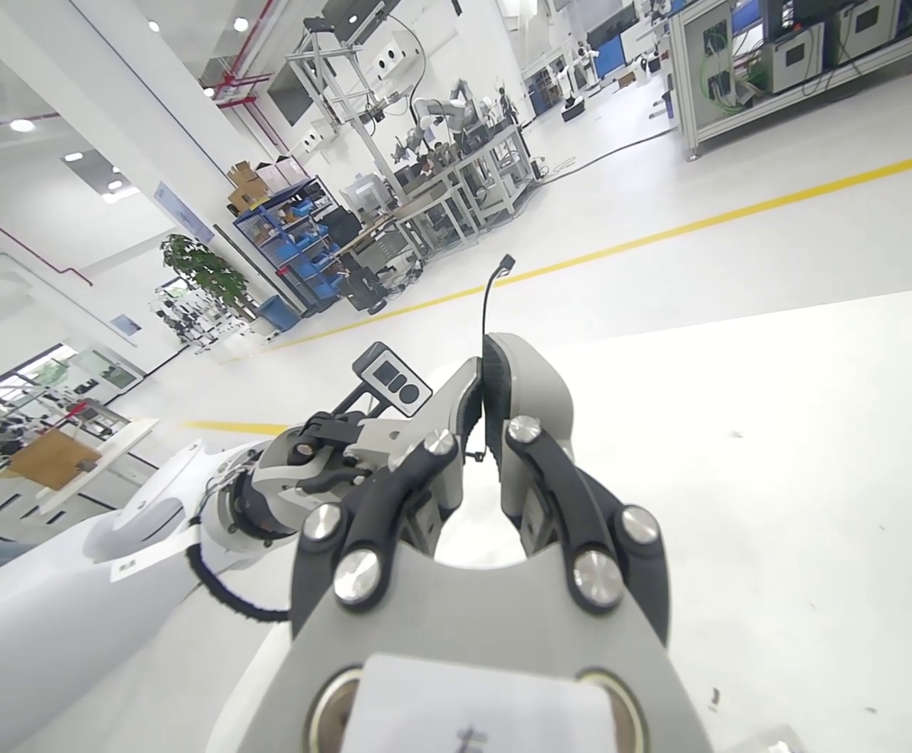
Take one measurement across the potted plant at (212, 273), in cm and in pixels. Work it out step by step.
Real size: about 55.8 cm
Edge pixels: (201, 288), (224, 259)
Size in the image = sqrt((224 - 201)^2 + (288 - 259)^2) = 37 px
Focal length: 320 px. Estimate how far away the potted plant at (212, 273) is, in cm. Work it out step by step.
Depth = focal length * real size / size in the image = 320 * 55.8 / 37 = 482.6 cm
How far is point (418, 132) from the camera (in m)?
3.324
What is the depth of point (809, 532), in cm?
24.6
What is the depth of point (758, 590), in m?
0.236
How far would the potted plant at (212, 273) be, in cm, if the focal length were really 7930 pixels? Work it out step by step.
Depth = focal length * real size / size in the image = 7930 * 55.8 / 37 = 11959.3 cm
